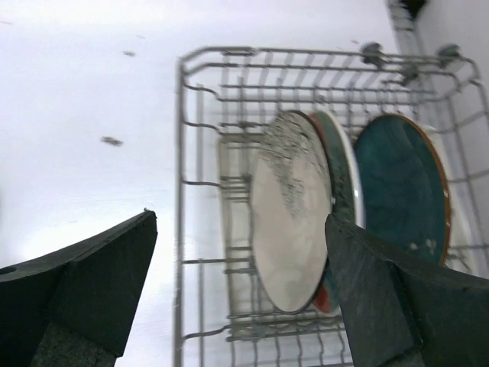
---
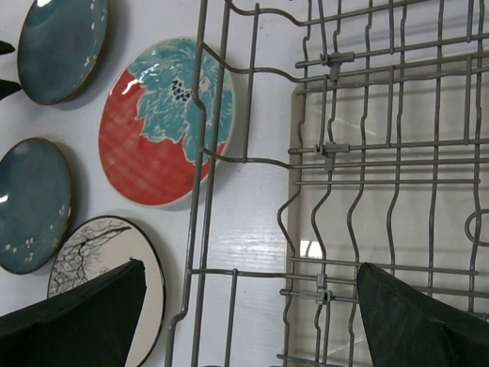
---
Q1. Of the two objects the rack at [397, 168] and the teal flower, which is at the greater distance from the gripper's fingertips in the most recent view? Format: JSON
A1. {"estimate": "teal flower"}

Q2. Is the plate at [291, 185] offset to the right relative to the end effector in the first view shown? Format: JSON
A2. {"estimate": true}

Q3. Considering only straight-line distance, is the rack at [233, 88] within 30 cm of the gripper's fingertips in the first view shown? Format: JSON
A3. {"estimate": false}

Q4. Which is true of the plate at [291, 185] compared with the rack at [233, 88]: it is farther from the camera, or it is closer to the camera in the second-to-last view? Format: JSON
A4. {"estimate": "closer"}

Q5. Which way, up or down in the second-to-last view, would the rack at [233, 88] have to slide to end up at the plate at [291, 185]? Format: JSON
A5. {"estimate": "down"}

